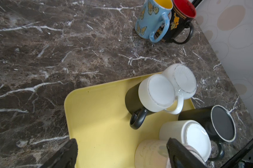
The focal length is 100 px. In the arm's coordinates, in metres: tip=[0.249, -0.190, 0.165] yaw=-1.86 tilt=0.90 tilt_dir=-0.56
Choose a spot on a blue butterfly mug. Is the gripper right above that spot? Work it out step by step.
Blue butterfly mug: pixel (151, 20)
Where the gripper would land: (101, 138)
Offset right in the picture ~ 0.126 m
Offset up in the picture ~ 0.327 m
Picture right, in the arm's axes = (cos(yaw), sin(yaw)) = (cos(-1.86), sin(-1.86)) = (-0.285, -0.958)
Picture up, in the arm's axes = (-sin(yaw), cos(yaw)) = (0.958, -0.285)
Move = offset right * picture right + offset up * picture up = 0.126 * (-0.285, -0.958) + 0.327 * (0.958, -0.285) = (0.277, -0.214) m
Target = tip + move = (0.249, -0.190) + (0.277, -0.214) = (0.526, -0.404) m
Length of the move = sqrt(0.277**2 + (-0.214)**2) = 0.350 m
Lined up (within 0.02 m)? 0.350 >= 0.02, so no
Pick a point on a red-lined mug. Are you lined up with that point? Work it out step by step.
Red-lined mug: pixel (181, 20)
Where the gripper would land: (101, 138)
Offset right in the picture ~ 0.233 m
Offset up in the picture ~ 0.344 m
Picture right, in the arm's axes = (cos(yaw), sin(yaw)) = (cos(-1.86), sin(-1.86)) = (-0.285, -0.958)
Picture up, in the arm's axes = (-sin(yaw), cos(yaw)) = (0.958, -0.285)
Move = offset right * picture right + offset up * picture up = 0.233 * (-0.285, -0.958) + 0.344 * (0.958, -0.285) = (0.263, -0.321) m
Target = tip + move = (0.249, -0.190) + (0.263, -0.321) = (0.512, -0.511) m
Length of the move = sqrt(0.263**2 + (-0.321)**2) = 0.415 m
Lined up (within 0.02 m)? 0.415 >= 0.02, so no
